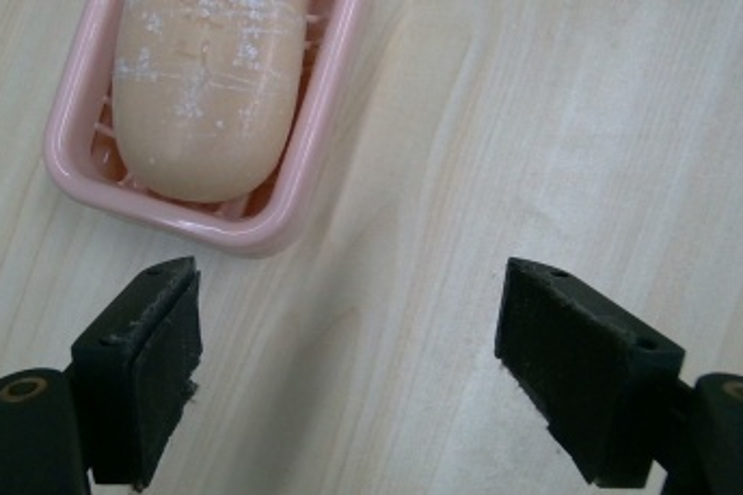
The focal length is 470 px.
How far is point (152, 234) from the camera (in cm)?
17.8
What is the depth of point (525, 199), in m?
0.174
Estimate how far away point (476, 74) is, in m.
0.176
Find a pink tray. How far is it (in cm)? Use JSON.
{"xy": [249, 225], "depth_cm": 14.5}
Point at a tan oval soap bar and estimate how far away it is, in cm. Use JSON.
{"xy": [208, 52], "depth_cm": 13.5}
